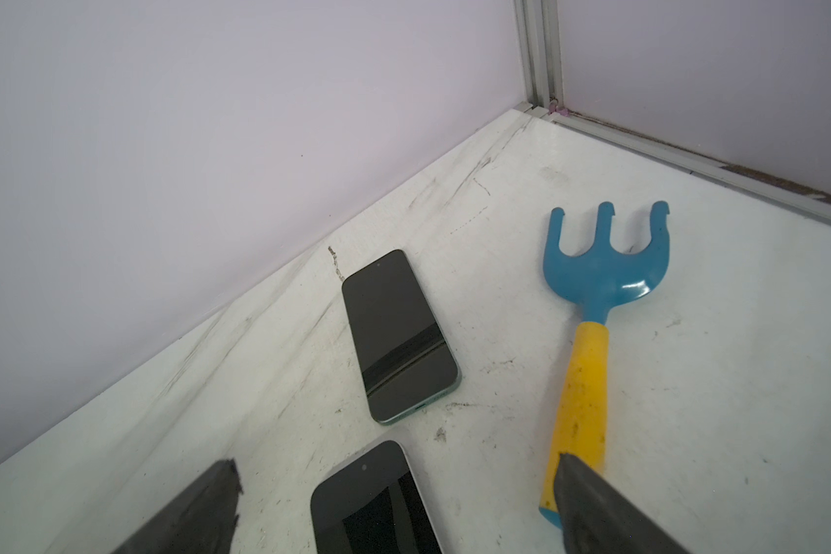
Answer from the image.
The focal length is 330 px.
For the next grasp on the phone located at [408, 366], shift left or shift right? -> Right
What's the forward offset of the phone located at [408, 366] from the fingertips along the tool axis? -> Around 13.5 cm
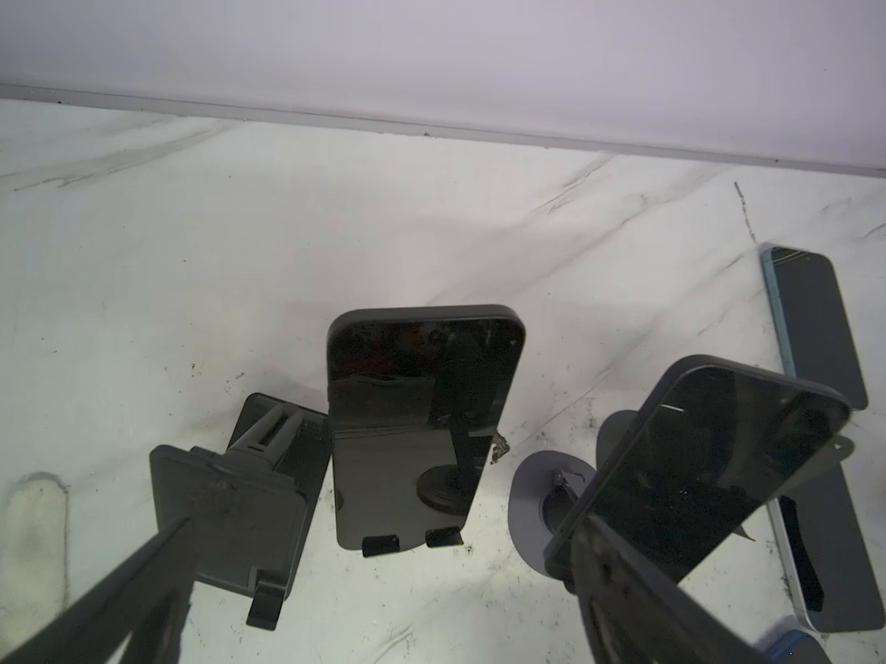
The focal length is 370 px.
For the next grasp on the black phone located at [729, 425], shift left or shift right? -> Right
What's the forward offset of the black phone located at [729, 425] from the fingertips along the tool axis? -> Around 5.9 cm
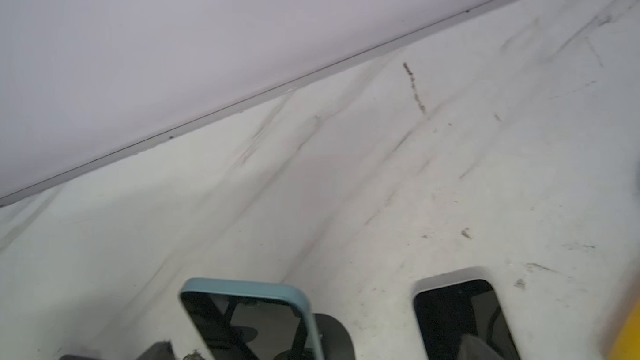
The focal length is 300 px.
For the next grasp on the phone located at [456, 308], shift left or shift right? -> Right
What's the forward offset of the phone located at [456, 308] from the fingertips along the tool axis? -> Around 12.5 cm
